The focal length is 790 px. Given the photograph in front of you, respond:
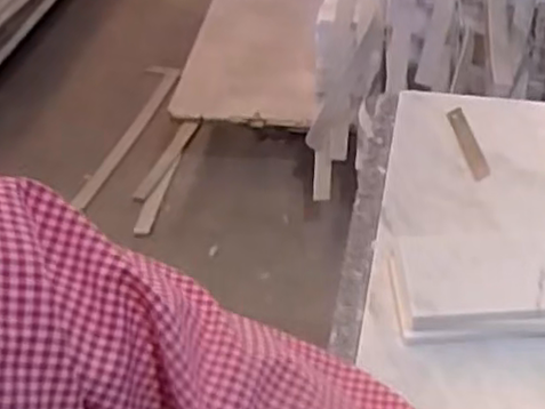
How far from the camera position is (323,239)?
6.092 ft

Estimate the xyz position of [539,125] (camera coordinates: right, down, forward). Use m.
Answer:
(0.256, -0.076, 0.741)

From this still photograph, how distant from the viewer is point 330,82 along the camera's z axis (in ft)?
5.787

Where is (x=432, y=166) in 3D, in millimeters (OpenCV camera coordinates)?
(140, -34, 686)

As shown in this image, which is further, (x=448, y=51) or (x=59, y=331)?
(x=448, y=51)

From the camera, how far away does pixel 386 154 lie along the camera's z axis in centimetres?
72.9

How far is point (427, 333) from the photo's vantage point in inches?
21.92

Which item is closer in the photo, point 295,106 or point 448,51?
point 448,51

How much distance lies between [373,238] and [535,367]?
16.9cm

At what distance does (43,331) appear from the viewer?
0.863 ft

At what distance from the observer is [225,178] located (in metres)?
1.973

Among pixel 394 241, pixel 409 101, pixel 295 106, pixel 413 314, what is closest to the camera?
pixel 413 314

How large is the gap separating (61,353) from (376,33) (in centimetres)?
151.9

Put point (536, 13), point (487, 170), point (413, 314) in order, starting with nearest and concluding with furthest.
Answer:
1. point (413, 314)
2. point (487, 170)
3. point (536, 13)

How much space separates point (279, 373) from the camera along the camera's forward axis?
317 millimetres

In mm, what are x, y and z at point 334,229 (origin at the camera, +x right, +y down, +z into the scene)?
(145, 57, 1838)

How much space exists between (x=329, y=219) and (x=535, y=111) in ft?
3.583

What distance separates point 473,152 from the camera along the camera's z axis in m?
0.718

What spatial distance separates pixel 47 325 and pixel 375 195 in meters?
0.455

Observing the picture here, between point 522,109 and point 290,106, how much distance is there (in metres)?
1.212

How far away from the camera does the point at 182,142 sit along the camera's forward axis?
2.044m

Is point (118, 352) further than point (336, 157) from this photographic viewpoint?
No

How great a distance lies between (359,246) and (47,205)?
0.390 m
